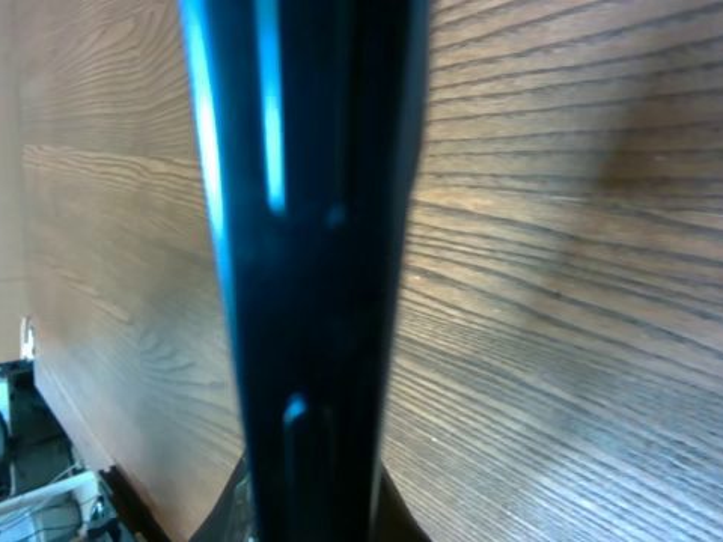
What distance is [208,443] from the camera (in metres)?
0.39

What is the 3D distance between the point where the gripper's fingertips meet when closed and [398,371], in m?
0.15

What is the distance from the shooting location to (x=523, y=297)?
197 millimetres

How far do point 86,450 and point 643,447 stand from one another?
0.70 metres

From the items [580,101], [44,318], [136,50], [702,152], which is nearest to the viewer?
[702,152]

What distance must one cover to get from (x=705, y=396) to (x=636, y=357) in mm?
21

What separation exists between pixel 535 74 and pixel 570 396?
12.1cm

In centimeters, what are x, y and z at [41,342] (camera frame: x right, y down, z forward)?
(-54.6, 12.2, 79.4)

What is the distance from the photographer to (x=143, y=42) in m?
0.41

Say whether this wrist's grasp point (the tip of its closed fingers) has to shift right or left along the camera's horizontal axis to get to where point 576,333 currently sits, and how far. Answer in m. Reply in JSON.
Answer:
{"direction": "right", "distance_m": 0.085}

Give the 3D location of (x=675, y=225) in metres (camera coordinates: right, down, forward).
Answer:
(0.099, -0.015, 0.160)

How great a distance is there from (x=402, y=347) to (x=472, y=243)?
0.209 ft

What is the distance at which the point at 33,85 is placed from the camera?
0.69m

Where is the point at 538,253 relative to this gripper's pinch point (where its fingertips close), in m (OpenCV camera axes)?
(0.074, -0.041, 0.097)

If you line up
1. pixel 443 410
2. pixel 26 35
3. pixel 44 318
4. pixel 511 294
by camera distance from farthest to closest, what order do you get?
pixel 44 318, pixel 26 35, pixel 443 410, pixel 511 294

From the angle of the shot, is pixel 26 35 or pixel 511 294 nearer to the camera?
pixel 511 294

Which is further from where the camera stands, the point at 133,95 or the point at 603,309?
the point at 133,95

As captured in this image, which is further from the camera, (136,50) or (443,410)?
(136,50)

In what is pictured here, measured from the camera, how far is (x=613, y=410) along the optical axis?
0.585 feet

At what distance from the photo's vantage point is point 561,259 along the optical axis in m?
0.19

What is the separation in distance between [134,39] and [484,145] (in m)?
0.37

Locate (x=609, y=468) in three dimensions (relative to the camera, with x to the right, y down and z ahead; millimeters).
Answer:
(89, 71, 181)

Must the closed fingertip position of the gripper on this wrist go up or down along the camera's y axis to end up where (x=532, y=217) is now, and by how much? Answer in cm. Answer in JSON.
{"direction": "up", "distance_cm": 5.5}

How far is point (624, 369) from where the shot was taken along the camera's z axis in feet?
0.57

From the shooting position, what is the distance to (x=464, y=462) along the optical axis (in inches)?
8.77

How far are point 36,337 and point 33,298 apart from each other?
0.07m

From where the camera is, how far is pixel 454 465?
22.7 cm
